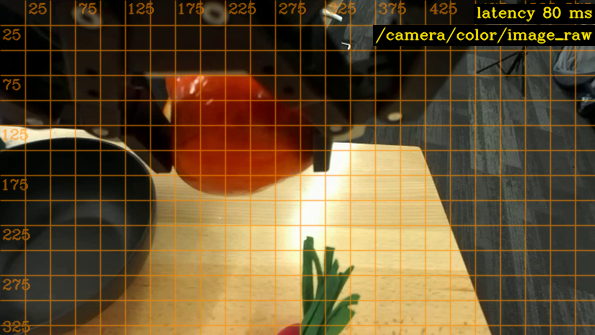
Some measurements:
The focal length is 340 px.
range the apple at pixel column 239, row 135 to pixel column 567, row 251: 1.696 meters.
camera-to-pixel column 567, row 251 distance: 1.371 meters.
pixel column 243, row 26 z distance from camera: 0.069 meters.
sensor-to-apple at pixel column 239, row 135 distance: 0.139 meters.
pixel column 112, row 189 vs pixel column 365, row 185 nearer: Pixel column 112, row 189.
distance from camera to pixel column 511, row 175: 1.641 meters.
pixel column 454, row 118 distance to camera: 1.921 meters.
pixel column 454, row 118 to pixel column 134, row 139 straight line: 2.044 meters.
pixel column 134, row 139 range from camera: 0.131 meters.
